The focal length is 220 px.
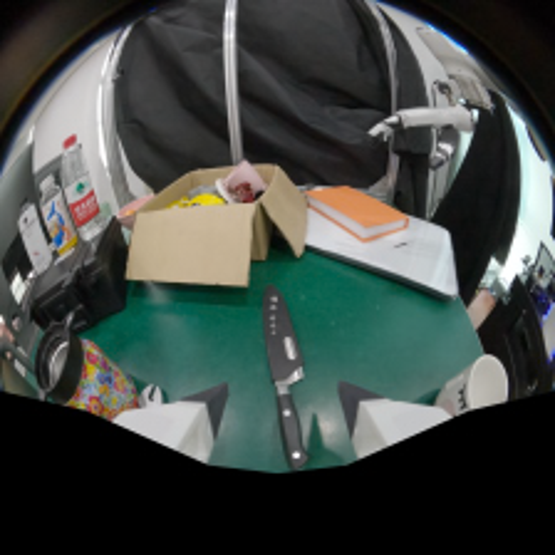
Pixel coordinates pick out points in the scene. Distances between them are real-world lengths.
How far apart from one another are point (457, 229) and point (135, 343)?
1223 millimetres

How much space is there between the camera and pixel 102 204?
58.1 centimetres

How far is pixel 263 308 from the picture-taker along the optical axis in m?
0.306

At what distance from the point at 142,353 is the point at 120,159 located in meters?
0.745

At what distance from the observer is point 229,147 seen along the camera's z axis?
0.595 meters

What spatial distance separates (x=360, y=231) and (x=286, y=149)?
36.5 centimetres

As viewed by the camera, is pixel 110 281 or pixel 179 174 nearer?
pixel 110 281

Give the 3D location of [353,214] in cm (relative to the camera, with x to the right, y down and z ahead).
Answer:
(15.8, -13.6, 42.2)

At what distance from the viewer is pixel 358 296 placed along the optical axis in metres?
0.327

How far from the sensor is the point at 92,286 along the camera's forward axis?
0.256 m

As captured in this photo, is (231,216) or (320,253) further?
(320,253)

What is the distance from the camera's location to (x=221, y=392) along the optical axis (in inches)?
4.62

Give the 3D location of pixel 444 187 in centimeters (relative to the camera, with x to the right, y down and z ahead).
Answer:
(114.4, -63.1, 103.4)

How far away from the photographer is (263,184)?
469 millimetres

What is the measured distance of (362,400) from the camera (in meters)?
0.093

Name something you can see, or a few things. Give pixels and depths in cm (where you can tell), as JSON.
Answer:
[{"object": "knife", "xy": [283, 372], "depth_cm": 23.2}, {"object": "white cup", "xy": [476, 387]}, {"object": "cardboard box", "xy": [204, 241], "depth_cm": 30.6}, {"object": "orange book", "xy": [358, 211], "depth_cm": 43.3}]

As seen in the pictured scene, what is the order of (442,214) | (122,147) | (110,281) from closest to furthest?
(110,281), (122,147), (442,214)

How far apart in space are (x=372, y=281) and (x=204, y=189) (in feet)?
1.417
